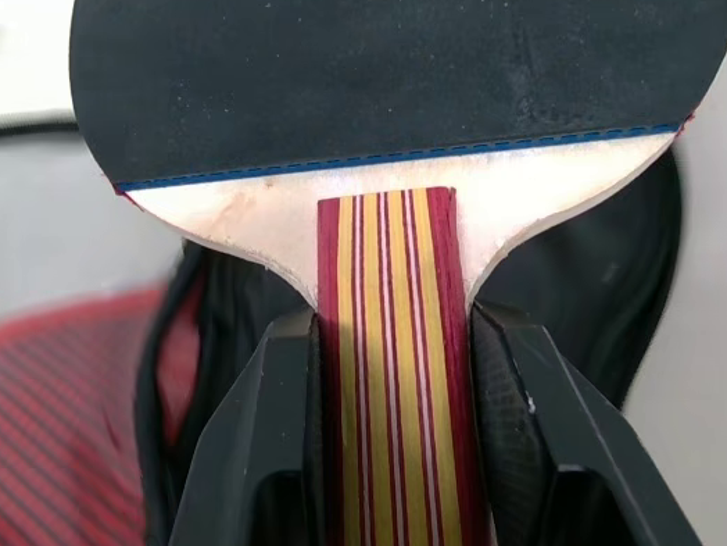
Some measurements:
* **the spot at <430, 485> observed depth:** 0.076 m
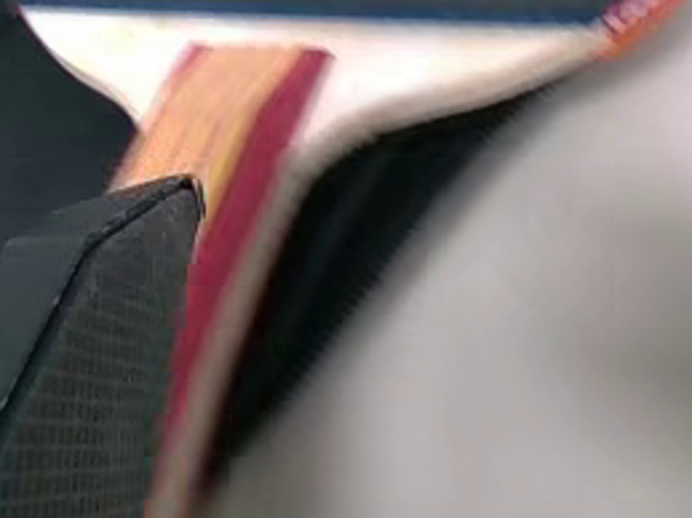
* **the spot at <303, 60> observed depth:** 0.154 m
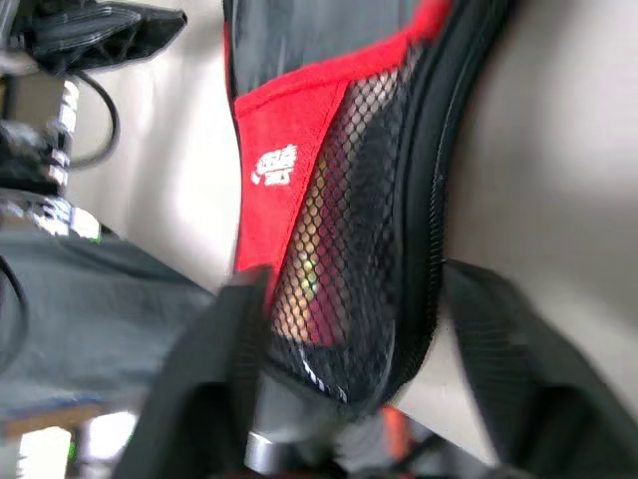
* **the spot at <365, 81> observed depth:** 0.120 m
